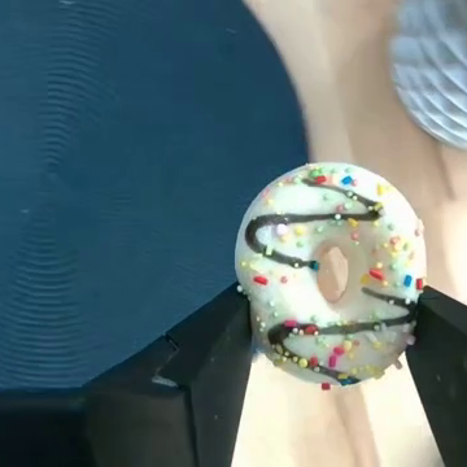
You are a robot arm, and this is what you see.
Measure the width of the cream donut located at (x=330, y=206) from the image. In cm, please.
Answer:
4.2 centimetres
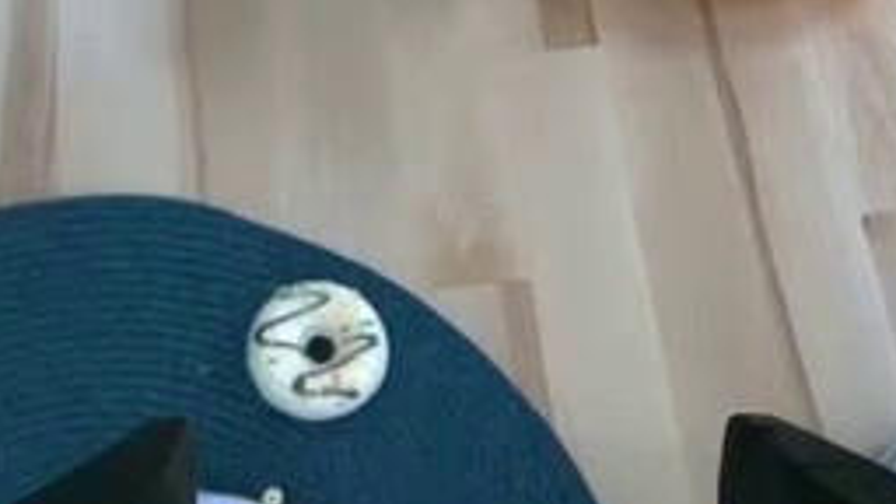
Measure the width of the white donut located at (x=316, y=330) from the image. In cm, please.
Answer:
4.8 centimetres
